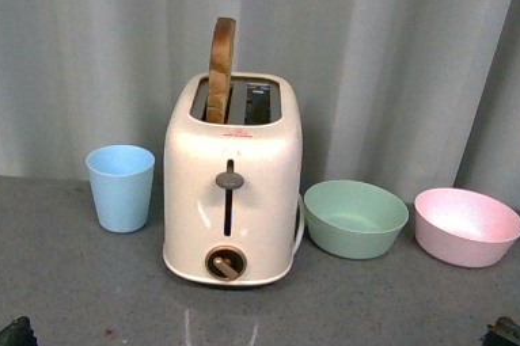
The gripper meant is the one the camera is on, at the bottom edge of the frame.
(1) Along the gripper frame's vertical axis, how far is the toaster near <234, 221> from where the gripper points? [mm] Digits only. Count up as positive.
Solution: -180
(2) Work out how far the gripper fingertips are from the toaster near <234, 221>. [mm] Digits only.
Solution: 402
